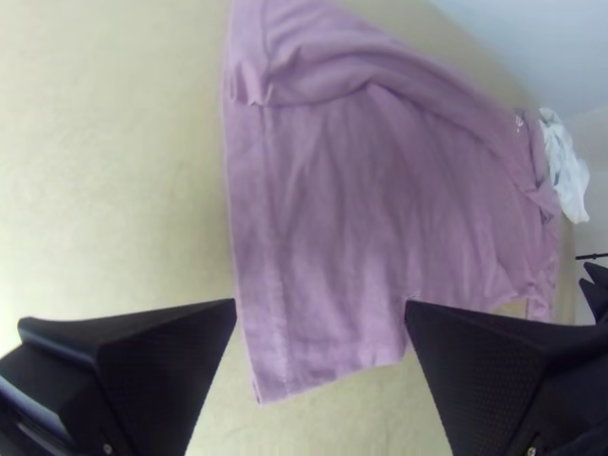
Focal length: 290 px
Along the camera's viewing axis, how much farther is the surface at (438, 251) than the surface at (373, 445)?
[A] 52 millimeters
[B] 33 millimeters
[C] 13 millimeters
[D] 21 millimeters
[A]
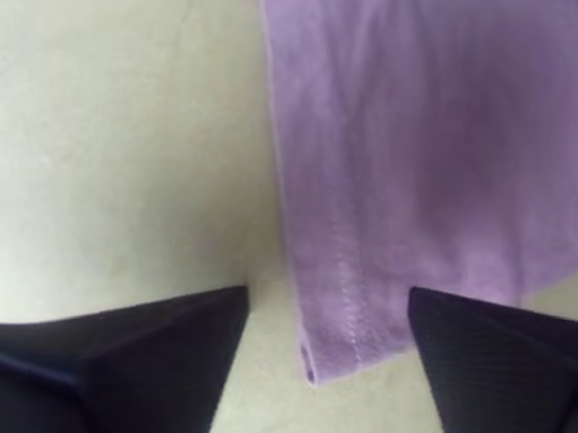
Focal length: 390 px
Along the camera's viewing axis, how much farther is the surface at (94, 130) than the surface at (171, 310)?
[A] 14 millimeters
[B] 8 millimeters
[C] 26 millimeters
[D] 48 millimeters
[C]
